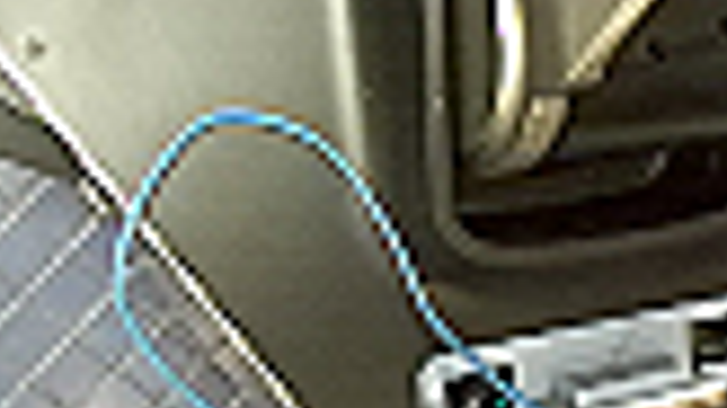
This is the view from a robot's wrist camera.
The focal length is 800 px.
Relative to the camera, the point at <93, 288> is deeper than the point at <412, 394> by 0.268 meters.
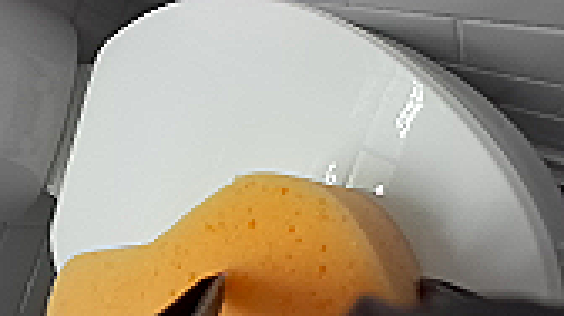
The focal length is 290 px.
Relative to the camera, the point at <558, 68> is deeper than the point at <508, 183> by 0.072 meters.
